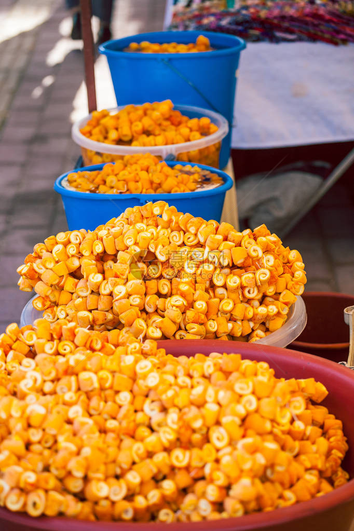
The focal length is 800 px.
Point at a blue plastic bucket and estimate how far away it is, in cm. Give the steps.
Pixel: (118, 203)
Opposite edges: (64, 205), (225, 195)
Size in pixels = sqrt((225 - 64)**2 + (205 - 195)**2) = 161 px
Actual size ~ 27.0 cm
Distance = focal length * actual size / size in pixels = 800 * 27.0 / 161 = 134.2 cm
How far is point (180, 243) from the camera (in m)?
1.12
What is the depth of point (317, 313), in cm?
138.2
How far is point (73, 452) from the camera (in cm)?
88.5
